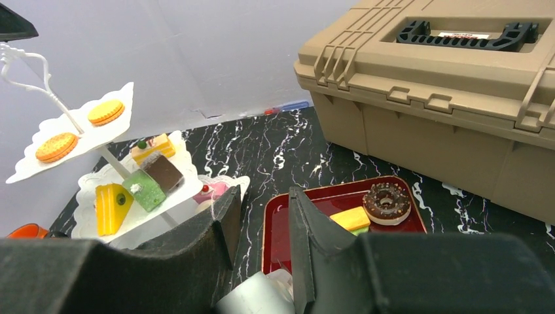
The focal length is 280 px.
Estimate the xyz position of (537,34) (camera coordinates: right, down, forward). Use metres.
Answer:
(0.300, -0.145, 0.325)

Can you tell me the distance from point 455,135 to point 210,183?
1.484ft

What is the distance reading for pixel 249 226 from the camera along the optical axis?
0.509 m

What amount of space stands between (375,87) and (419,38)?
0.084 m

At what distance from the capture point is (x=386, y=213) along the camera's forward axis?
0.415 metres

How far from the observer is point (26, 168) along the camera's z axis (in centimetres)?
34.0

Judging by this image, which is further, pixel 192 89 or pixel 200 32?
pixel 192 89

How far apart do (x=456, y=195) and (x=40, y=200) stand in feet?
3.020

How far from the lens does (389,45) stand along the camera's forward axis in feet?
1.230

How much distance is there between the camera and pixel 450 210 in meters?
0.420

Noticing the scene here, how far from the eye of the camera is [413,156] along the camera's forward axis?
0.450 metres

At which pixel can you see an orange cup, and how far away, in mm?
(26, 230), 548 mm

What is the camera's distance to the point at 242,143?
68.6cm

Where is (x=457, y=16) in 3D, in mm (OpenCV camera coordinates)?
(242, -193, 379)

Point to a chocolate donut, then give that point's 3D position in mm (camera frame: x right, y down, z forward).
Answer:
(387, 201), at (168, 64, 435)

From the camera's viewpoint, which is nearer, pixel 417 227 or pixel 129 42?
pixel 417 227

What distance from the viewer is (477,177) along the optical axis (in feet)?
1.275

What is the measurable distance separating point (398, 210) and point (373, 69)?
0.204 meters

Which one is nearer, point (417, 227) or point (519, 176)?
point (519, 176)
